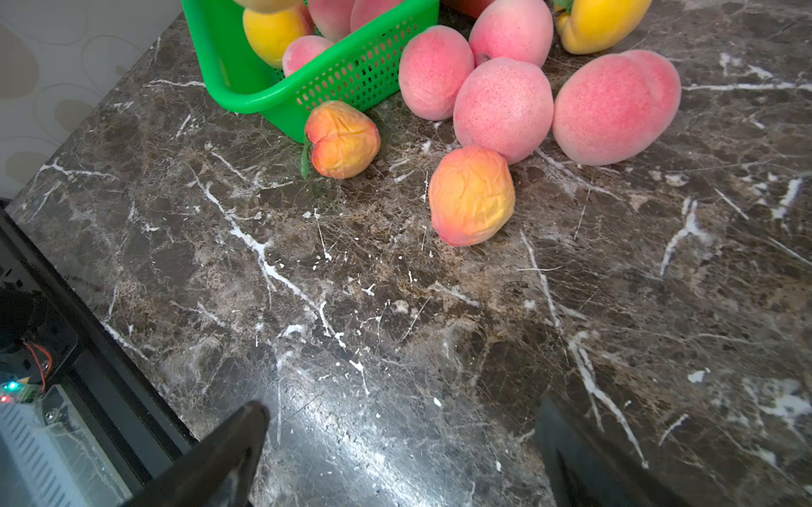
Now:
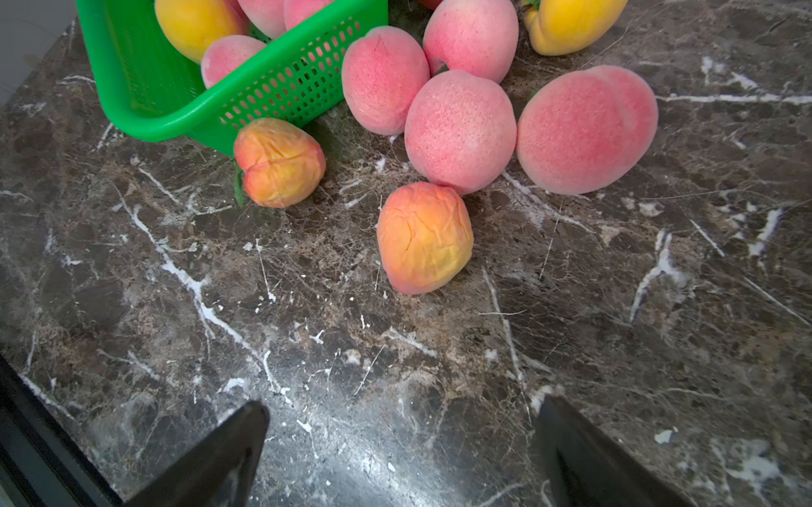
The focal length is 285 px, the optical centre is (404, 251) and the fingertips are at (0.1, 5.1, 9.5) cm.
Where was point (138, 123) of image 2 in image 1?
[232, 97]
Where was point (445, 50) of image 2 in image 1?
[490, 45]
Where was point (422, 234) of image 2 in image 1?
[474, 184]
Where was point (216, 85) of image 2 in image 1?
[296, 72]
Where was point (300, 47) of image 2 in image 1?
[362, 45]
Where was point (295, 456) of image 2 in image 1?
[348, 391]
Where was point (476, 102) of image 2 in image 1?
[521, 79]
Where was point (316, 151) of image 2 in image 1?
[374, 129]
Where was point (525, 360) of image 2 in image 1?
[562, 309]
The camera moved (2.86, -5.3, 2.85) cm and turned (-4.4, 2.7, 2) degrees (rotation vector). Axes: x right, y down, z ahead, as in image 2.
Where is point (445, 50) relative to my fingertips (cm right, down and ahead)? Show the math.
Match in image 1: (490, 45)
Lens distortion: small, but non-square pixels can throw off triangulation
Depth by eye ≈ 22.5 cm
Right of the camera ≈ 3.3 cm
Down from the camera ≈ -14.8 cm
Offset = (right, down, depth) - fingertips = (3.3, -14.8, 22.5) - (0.1, 5.1, 9.5) = (3.2, -19.9, 13.0) cm
Between the fingers? no
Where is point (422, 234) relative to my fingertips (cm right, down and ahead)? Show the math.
Match in image 1: (474, 184)
Lens distortion: small
Corrected for the turn = (474, 184) rotated by (4.4, -2.7, -2) degrees = (458, 159)
Shift in y = 159 - 234 = -75 px
Pixels from centre = 159 - 251 = -92 px
Depth = (focal length × move down - pixels from centre × move ahead) / shift = (285 × (-5.3) - (-92) × 2.85) / (-75) = (-1510.5 - (-262.2)) / (-75) = -1248.3 / (-75) = 16.6 cm
Right of the camera = (x - centre x) × depth / focal length = (422 - 404) × 16.6 / 285 = 1.0 cm
Down from the camera = (y - centre y) × depth / focal length = (234 - 251) × 16.6 / 285 = -1.0 cm
Offset = (right, down, depth) - fingertips = (1.0, -1.0, 16.6) - (0.1, 5.1, 9.5) = (0.9, -6.1, 7.1) cm
Between the fingers? no
